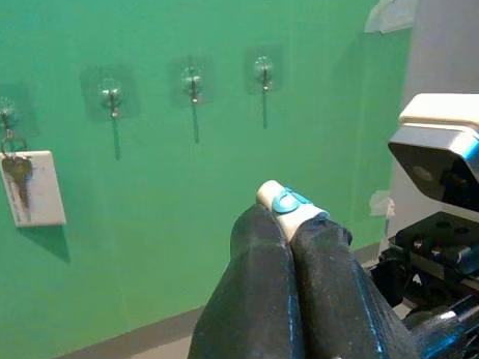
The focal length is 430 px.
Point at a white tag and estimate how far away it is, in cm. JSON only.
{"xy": [45, 210], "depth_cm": 42.7}
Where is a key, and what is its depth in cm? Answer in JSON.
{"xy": [17, 167], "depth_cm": 40.3}
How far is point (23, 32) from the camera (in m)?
0.376
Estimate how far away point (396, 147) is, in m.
0.173
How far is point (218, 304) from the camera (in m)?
0.069
